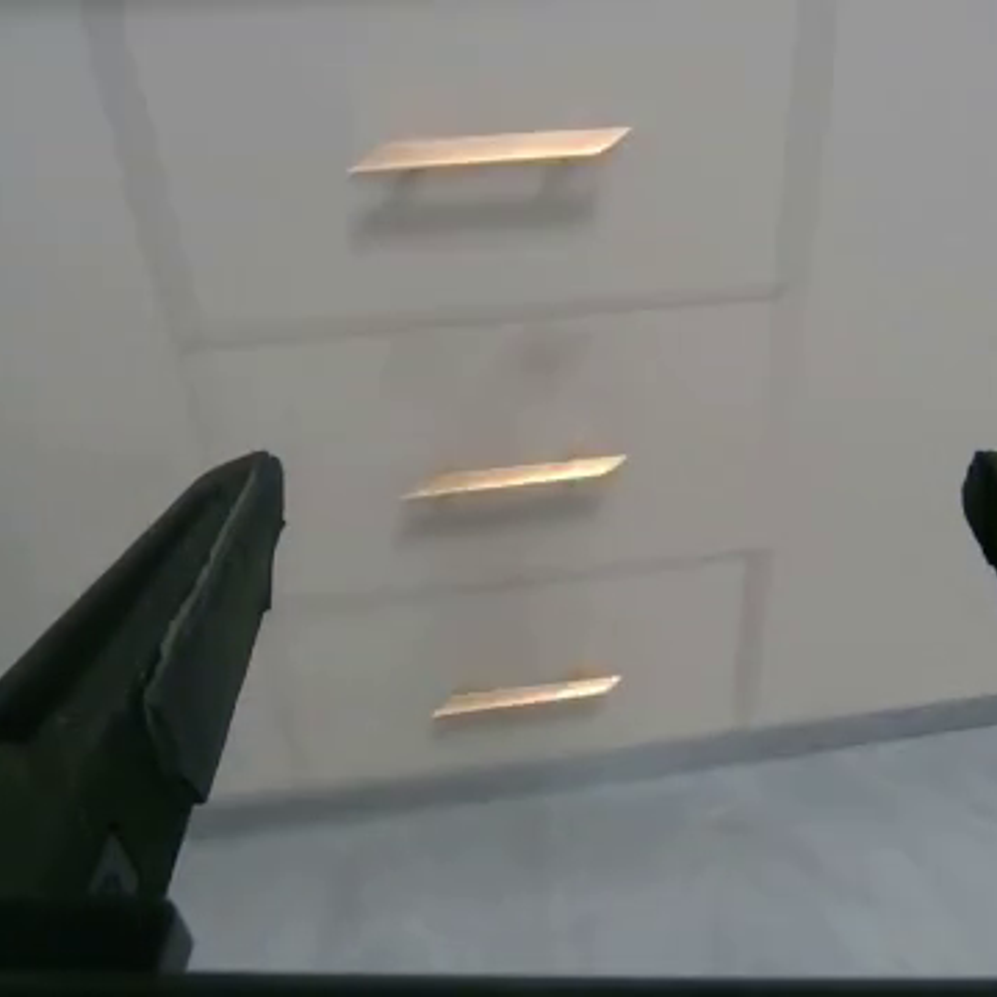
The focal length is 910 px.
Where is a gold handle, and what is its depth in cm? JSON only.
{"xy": [522, 148], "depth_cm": 57.6}
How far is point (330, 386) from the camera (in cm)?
64.4
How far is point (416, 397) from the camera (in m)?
0.662
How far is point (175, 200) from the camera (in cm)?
55.8
